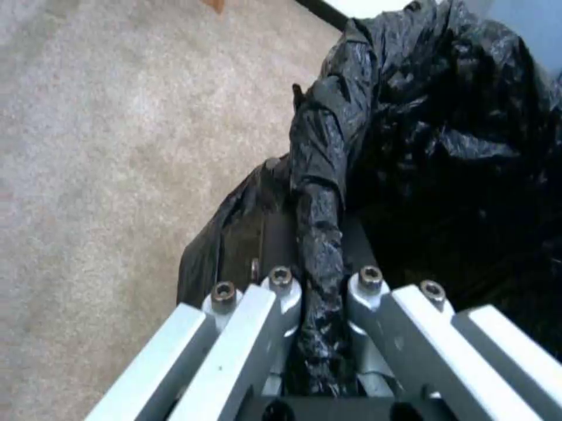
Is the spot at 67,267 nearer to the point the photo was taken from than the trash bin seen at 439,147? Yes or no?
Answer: No.
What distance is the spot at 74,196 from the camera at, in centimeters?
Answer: Looks like 41 centimeters.
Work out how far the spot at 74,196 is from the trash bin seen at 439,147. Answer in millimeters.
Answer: Approximately 459 millimeters.
